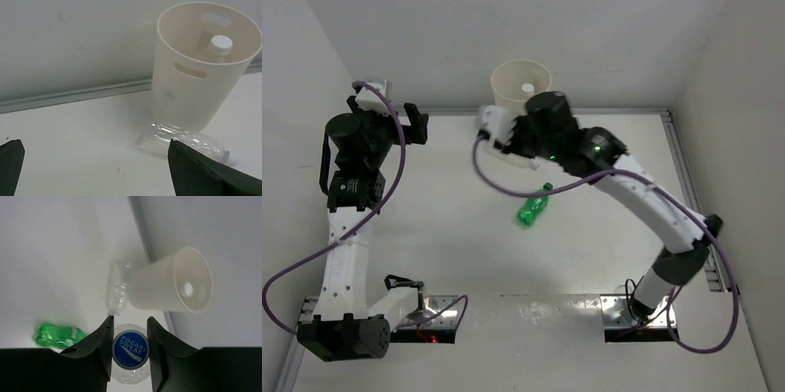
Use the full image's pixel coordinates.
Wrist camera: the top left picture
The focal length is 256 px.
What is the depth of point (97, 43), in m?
0.644
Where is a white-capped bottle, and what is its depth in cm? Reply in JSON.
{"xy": [219, 43], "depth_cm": 46.4}
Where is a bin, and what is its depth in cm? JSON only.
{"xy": [199, 82], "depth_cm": 45.5}
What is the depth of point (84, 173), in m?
0.564
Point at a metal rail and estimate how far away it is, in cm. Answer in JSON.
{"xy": [63, 96], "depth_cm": 71.3}
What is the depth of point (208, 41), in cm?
57.7
